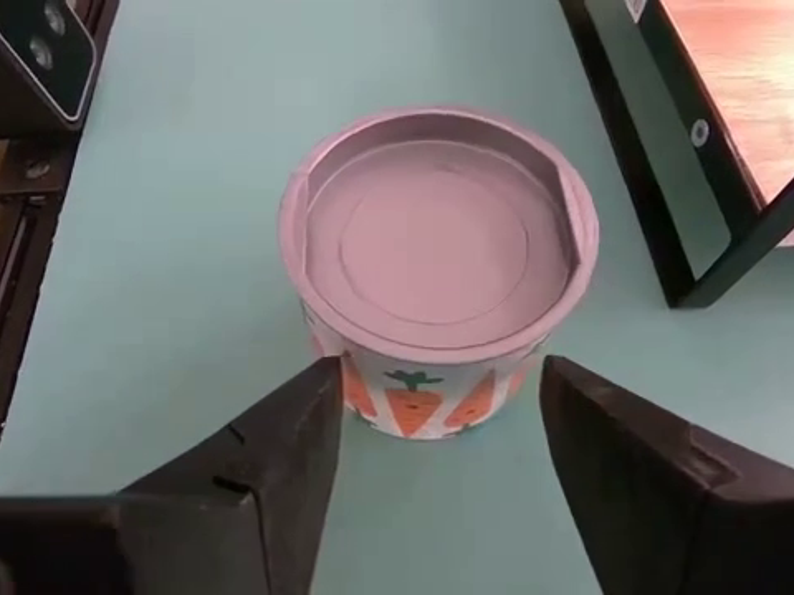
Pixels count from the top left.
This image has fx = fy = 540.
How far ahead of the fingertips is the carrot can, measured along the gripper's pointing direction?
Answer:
approximately 0.8 inches
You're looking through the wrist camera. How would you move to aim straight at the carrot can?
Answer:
0.1 inches to the left / 1.2 inches up
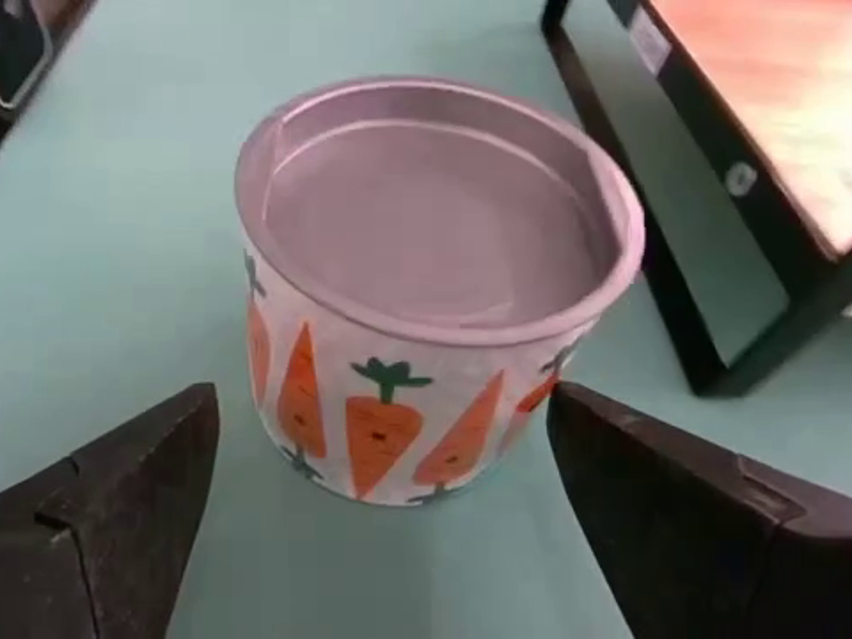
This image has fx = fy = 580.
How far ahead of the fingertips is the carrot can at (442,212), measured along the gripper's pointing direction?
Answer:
approximately 0.3 inches
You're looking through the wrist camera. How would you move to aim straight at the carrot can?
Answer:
0.3 inches to the right / 1.5 inches up
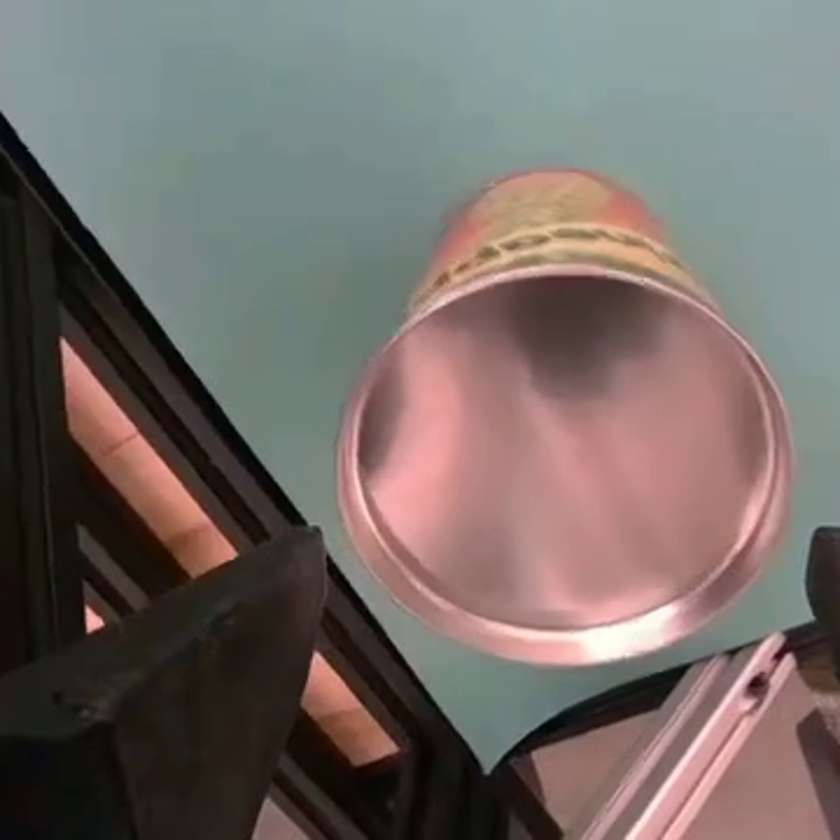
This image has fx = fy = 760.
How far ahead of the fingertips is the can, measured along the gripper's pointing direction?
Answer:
approximately 0.6 inches
